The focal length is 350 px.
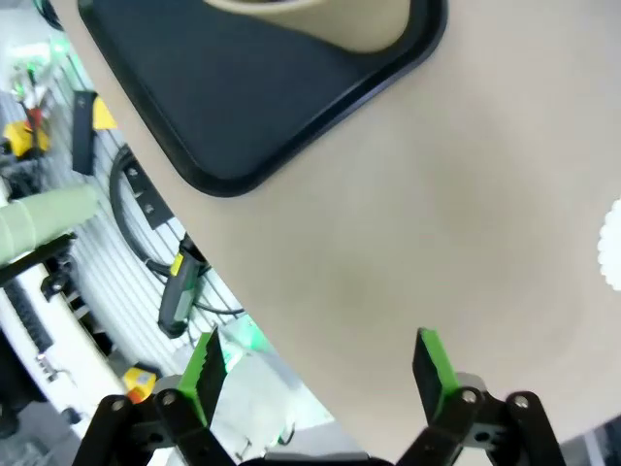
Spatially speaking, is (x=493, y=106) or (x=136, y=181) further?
(x=136, y=181)

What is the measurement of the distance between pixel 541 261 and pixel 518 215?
4.5 cm

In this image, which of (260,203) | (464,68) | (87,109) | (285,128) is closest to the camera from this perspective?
(464,68)

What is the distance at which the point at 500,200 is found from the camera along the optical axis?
0.23 metres

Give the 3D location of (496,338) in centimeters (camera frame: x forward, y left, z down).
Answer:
(27.3, -16.1, 8.5)

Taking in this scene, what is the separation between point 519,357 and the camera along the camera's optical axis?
27.2 cm

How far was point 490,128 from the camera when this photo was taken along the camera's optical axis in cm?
21.9

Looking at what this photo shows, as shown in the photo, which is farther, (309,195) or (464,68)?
(309,195)

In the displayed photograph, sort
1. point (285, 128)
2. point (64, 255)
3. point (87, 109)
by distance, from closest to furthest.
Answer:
point (285, 128) < point (87, 109) < point (64, 255)

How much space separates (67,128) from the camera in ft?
1.72

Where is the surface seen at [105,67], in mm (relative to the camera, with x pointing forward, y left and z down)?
(291, 215, -180)

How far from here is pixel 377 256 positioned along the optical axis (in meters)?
0.28

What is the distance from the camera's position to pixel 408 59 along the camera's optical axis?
21.2 centimetres

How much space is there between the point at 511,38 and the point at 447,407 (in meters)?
0.24

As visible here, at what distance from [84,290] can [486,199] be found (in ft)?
2.55

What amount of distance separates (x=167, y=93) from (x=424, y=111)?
221 mm

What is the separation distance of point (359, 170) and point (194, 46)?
178 millimetres

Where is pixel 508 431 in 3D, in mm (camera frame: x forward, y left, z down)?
(79, -56, 54)

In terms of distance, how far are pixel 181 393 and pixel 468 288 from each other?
0.24 metres

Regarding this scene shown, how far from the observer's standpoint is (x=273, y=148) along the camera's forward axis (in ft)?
0.89

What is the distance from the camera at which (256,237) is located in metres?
0.31

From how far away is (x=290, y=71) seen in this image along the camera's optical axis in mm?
245
